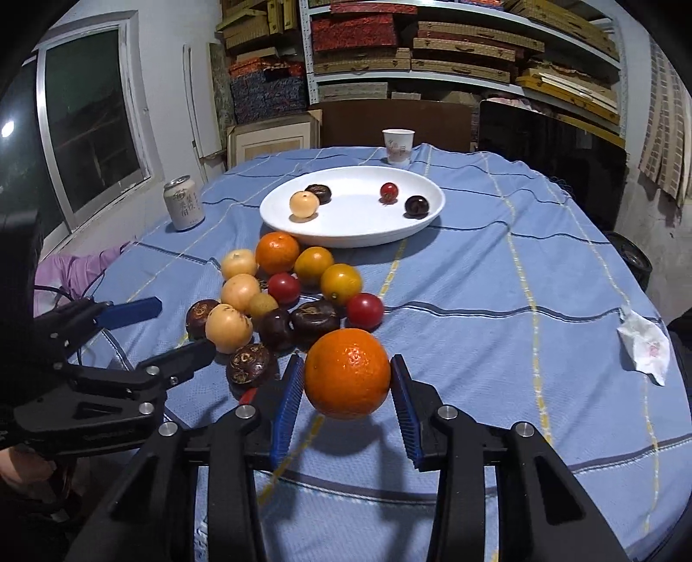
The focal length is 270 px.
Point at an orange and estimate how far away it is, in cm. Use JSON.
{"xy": [347, 373], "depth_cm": 10.7}
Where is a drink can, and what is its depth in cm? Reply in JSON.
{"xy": [183, 210], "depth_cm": 38.0}
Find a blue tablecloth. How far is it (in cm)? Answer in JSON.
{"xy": [498, 337], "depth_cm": 19.6}
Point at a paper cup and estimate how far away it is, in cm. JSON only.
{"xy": [398, 146], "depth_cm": 53.1}
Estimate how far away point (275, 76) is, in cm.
125.1
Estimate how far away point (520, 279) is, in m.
0.25
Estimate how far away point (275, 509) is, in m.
0.11
